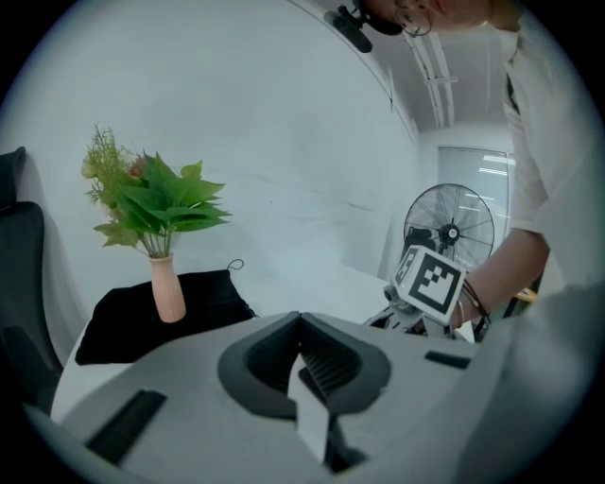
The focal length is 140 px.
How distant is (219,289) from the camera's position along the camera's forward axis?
0.33 m

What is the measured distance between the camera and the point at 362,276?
1.905 ft

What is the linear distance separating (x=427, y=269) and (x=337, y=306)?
0.27m

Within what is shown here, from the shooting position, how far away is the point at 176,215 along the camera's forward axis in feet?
0.46

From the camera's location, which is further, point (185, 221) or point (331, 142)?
point (331, 142)

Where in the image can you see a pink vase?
(166, 288)

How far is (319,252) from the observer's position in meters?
0.62

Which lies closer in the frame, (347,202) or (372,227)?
(347,202)

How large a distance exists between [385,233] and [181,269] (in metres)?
1.30

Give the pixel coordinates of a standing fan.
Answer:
[450, 233]

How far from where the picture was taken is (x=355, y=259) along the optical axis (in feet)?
2.79

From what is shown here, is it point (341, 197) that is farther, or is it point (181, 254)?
point (341, 197)

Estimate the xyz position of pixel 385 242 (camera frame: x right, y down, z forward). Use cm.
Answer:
(71.8, 0.3, 114.1)

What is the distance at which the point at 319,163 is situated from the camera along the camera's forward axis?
51.0cm

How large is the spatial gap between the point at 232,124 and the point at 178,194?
0.29m

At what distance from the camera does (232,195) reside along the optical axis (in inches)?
13.84

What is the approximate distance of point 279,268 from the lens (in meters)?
0.50

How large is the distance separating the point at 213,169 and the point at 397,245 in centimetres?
174.6

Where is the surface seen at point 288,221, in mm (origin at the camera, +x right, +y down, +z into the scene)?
(-48, -70, 484)
